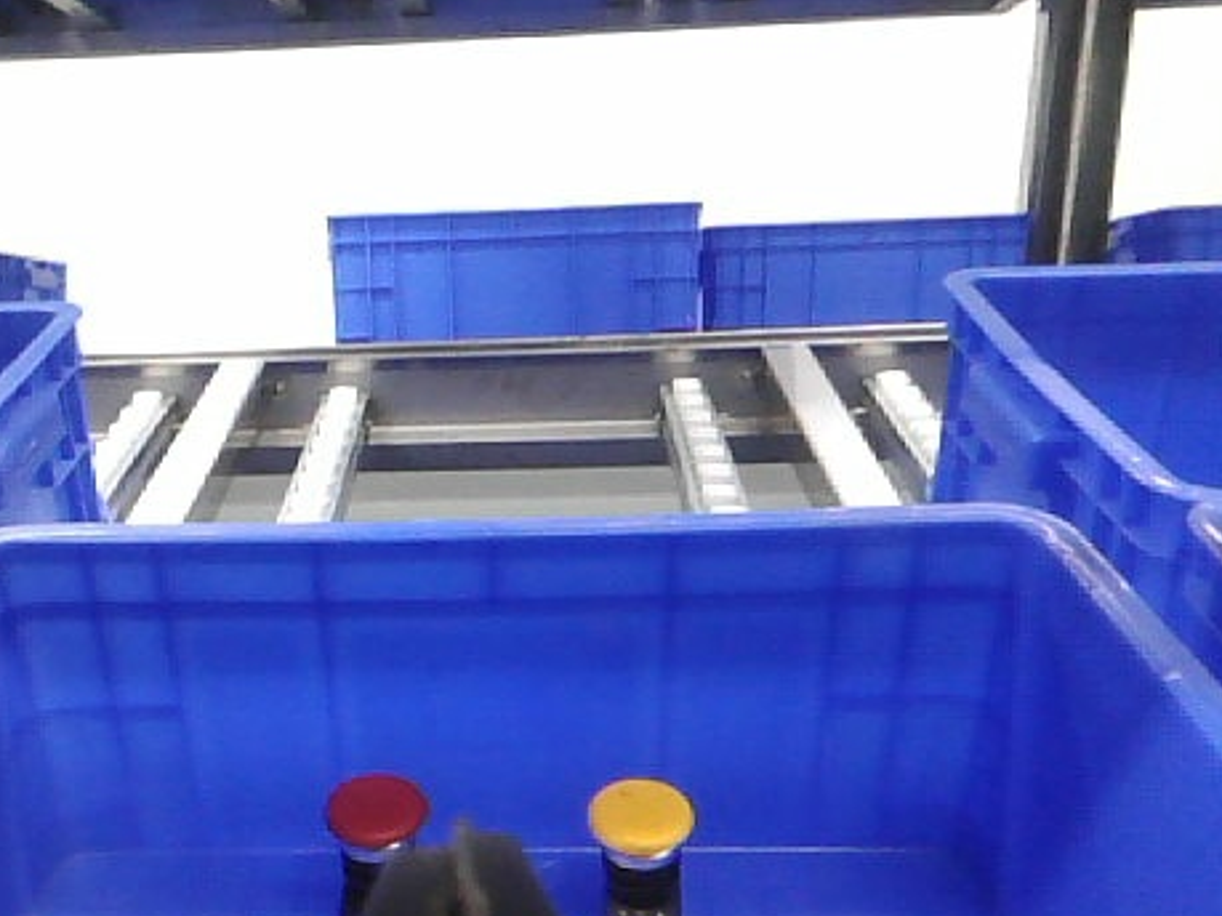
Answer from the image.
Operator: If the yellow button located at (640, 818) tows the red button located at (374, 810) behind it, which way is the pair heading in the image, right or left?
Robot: right
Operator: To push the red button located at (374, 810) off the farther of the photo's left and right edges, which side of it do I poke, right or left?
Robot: left
